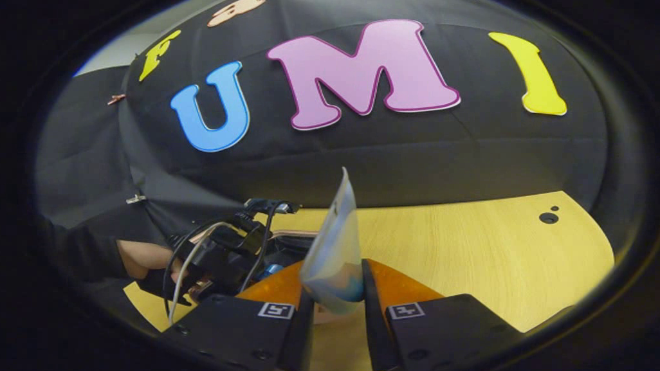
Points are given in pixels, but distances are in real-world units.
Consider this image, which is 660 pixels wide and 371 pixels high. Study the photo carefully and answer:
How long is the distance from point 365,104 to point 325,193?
321 mm

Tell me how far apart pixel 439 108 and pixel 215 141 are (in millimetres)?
634

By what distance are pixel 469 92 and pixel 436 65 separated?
0.312 feet

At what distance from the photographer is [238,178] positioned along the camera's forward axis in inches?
24.46

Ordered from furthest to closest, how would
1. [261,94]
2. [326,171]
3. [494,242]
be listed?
[326,171] → [261,94] → [494,242]

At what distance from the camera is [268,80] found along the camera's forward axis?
0.388m

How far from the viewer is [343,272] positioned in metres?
0.095

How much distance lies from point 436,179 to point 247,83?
1.845 ft

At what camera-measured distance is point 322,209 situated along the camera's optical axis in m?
0.682

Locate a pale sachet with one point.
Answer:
(333, 249)

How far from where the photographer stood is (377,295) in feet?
0.279

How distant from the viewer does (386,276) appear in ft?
0.354

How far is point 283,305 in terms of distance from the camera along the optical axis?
70 millimetres

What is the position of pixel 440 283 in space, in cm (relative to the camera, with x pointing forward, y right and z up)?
(25.5, 19.5, -19.3)

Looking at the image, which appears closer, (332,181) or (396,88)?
(396,88)

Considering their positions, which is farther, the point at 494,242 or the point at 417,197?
the point at 417,197

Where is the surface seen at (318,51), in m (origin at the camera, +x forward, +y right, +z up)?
(0.318, -0.029, 0.333)

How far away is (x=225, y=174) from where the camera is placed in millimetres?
615
